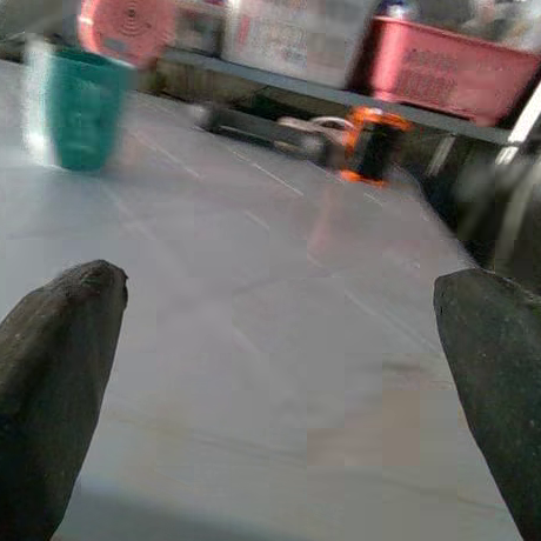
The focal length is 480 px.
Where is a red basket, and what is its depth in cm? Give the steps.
Position in the image: (458, 67)
Opposite edges: (366, 52), (521, 92)
Apparent size = √((521 − 366)² + (92 − 52)²) = 160 px
Real size ≈ 26.3 cm
Distance = focal length × real size ÷ apparent size = 480 × 26.3 ÷ 160 = 78.9 cm
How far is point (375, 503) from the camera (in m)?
0.178
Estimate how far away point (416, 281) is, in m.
0.375
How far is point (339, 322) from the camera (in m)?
0.290
